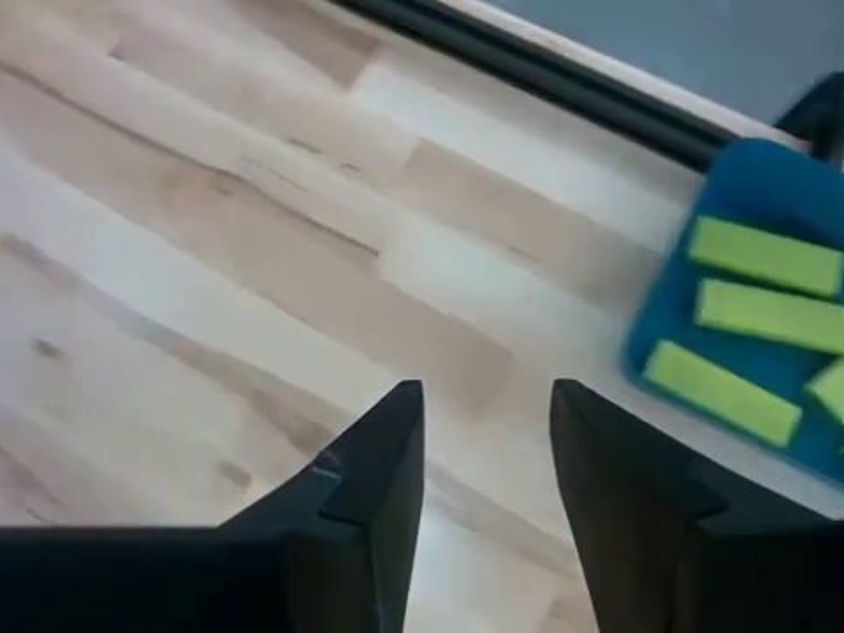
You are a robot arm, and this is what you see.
Q1. Spatially speaking, is the gripper on the right-hand side of the yellow-green block seen at (688, 377)?
A1. No

Q2. Looking at this image, if the gripper moves 38 centimeters forward, will the fingertips stop short of the yellow-green block seen at (688, 377)?
A2. No

